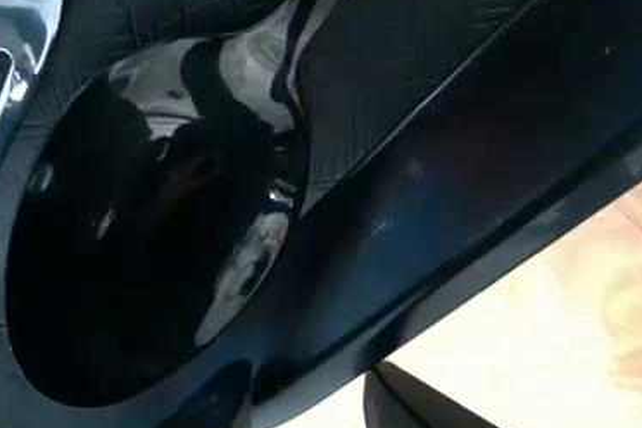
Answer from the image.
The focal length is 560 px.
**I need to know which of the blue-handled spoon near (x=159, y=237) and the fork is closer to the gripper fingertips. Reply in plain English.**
Among the blue-handled spoon and the fork, the end effector's fingertips are closer to the blue-handled spoon.

